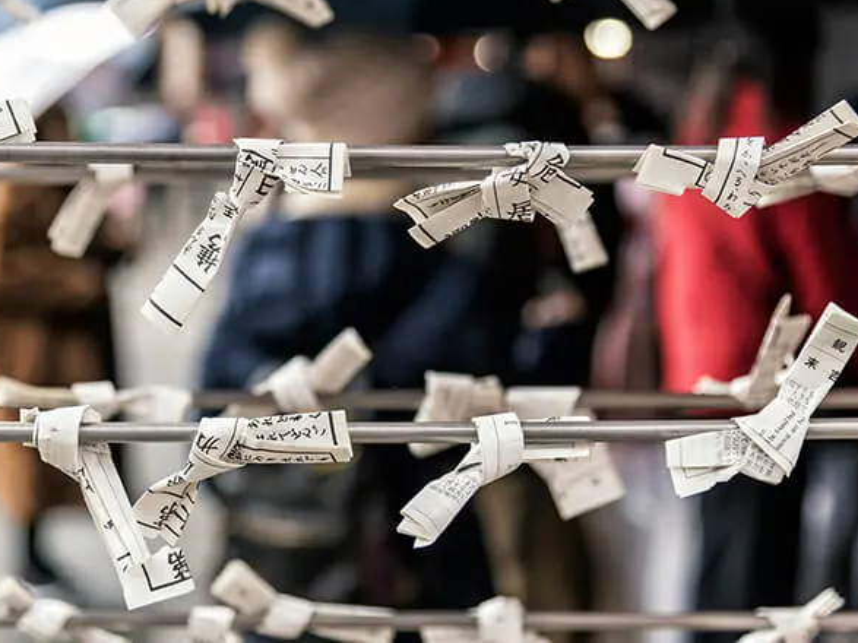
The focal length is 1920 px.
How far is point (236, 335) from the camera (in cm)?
495.6
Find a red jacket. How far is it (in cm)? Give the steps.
Location: (750, 269)
Edge pixels: (689, 389), (794, 126)
Apparent size = √((794 − 689)² + (389 − 126)²) = 283 px
True size ≈ 69.0 cm
Distance from the camera = focal length × true size ÷ apparent size = 1920 × 69.0 ÷ 283 = 468.1 cm
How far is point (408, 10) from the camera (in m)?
4.57
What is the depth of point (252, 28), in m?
4.83
